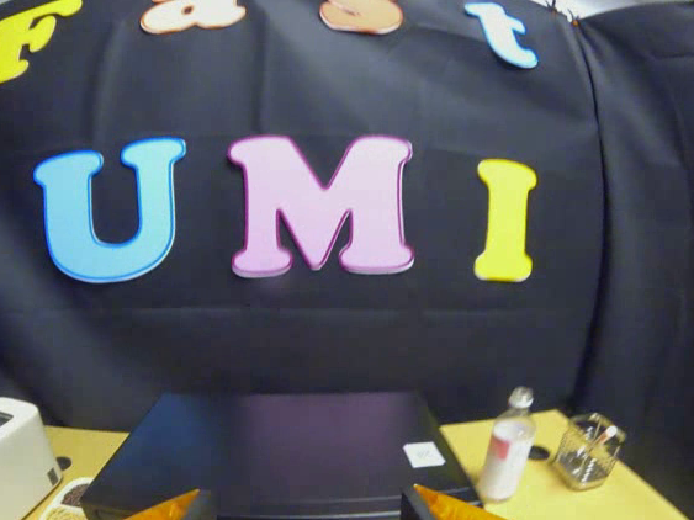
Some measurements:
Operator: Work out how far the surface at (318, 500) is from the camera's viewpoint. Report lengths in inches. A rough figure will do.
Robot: About 10 in
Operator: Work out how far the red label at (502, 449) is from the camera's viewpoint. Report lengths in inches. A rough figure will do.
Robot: About 17 in
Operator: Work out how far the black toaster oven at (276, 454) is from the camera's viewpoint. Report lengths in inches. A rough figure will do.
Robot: About 12 in
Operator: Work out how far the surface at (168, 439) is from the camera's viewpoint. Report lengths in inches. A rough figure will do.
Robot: About 13 in
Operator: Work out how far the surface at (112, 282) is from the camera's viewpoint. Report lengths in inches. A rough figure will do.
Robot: About 26 in
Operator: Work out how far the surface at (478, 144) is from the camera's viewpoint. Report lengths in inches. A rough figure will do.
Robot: About 33 in
